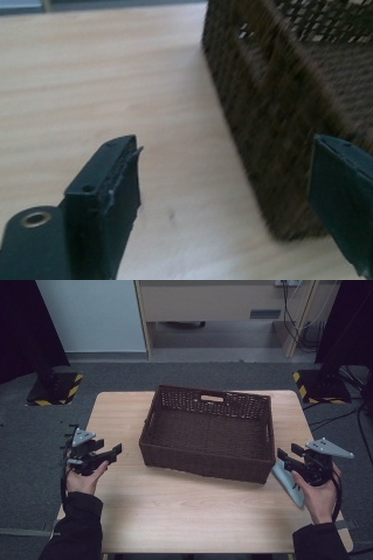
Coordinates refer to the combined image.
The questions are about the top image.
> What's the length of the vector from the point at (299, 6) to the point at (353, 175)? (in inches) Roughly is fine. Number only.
12
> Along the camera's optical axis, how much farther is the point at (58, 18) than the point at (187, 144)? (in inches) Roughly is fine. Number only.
4
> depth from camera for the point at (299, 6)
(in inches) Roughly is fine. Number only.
13
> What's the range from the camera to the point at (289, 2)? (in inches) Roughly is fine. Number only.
13
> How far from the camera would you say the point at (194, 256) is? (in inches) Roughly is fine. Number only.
9
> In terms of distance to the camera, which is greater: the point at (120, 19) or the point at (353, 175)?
point at (120, 19)
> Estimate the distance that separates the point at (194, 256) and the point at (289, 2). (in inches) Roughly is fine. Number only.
11
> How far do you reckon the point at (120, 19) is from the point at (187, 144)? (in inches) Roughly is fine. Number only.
8
